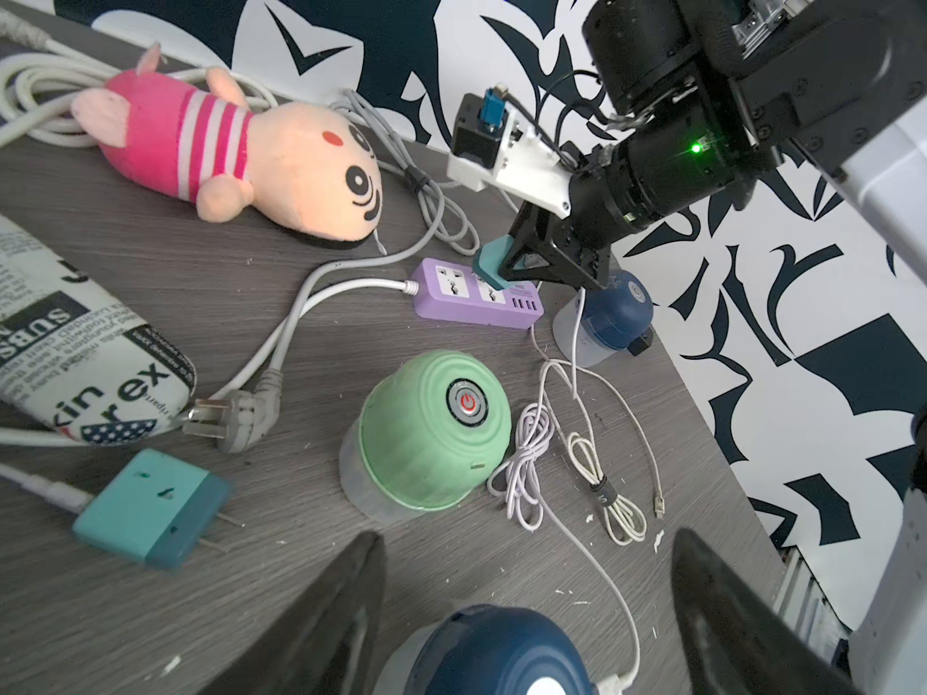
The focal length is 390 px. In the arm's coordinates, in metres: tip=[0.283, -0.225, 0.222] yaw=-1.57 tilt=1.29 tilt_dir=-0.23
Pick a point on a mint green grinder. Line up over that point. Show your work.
Mint green grinder: at (426, 440)
Going straight down, the gripper lands at: (293, 646)
Error right in the picture ≈ 0.011 m
Error up in the picture ≈ 0.074 m
Picture right, in the arm's axes = (cos(yaw), sin(yaw)) = (cos(-1.57), sin(-1.57)) = (0.001, -1.000)
Picture up, in the arm's axes = (-sin(yaw), cos(yaw)) = (1.000, 0.001)
Move = error right · picture right + error up · picture up = 0.011 · (0.001, -1.000) + 0.074 · (1.000, 0.001) = (0.074, -0.011) m
Goal = tip + move = (0.283, -0.225) + (0.074, -0.011) = (0.357, -0.236) m
Distance to move = √(0.074² + (-0.011)²) = 0.075 m
Lined up already (within 0.02 m)? 0.075 ≥ 0.02, so no
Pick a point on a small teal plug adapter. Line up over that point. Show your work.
Small teal plug adapter: at (156, 508)
Going straight down, the gripper lands at: (293, 646)
Error right in the picture ≈ -0.087 m
Error up in the picture ≈ 0.043 m
Picture right, in the arm's axes = (cos(yaw), sin(yaw)) = (cos(-1.57), sin(-1.57)) = (0.001, -1.000)
Picture up, in the arm's axes = (-sin(yaw), cos(yaw)) = (1.000, 0.001)
Move = error right · picture right + error up · picture up = -0.087 · (0.001, -1.000) + 0.043 · (1.000, 0.001) = (0.043, 0.087) m
Goal = tip + move = (0.283, -0.225) + (0.043, 0.087) = (0.326, -0.138) m
Distance to move = √(0.043² + 0.087²) = 0.097 m
Lined up already (within 0.02 m)? 0.097 ≥ 0.02, so no
